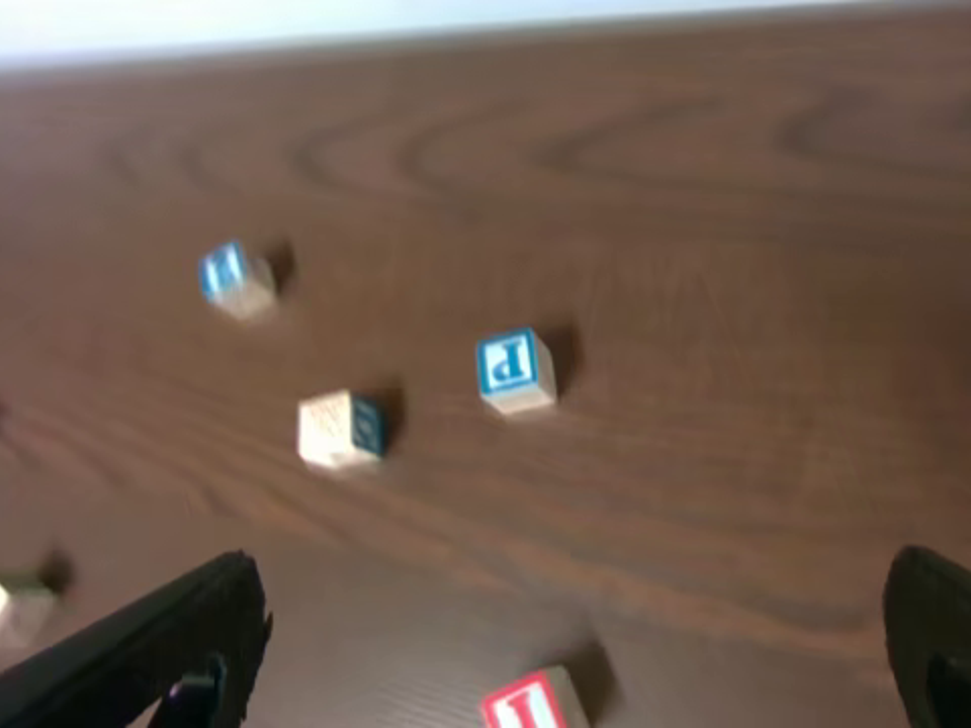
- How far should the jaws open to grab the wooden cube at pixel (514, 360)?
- My estimate is 3.5 cm.
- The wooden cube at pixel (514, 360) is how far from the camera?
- Roughly 31.4 cm.
